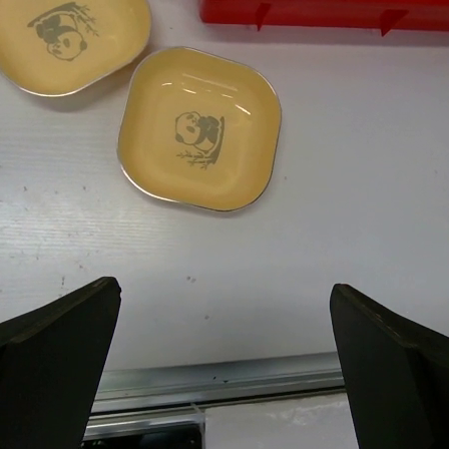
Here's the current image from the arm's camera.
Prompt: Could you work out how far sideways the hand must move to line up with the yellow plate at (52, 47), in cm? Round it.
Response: Probably 17 centimetres to the left.

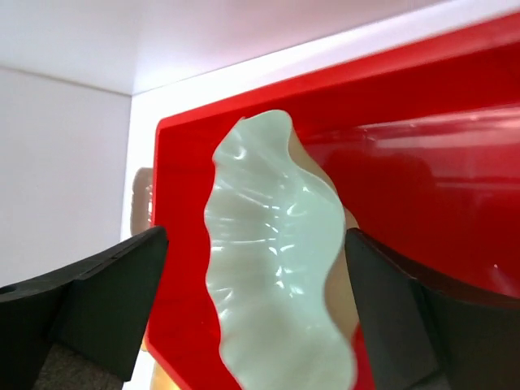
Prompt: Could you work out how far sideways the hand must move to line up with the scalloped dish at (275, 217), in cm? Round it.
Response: Probably 1 centimetre to the right.

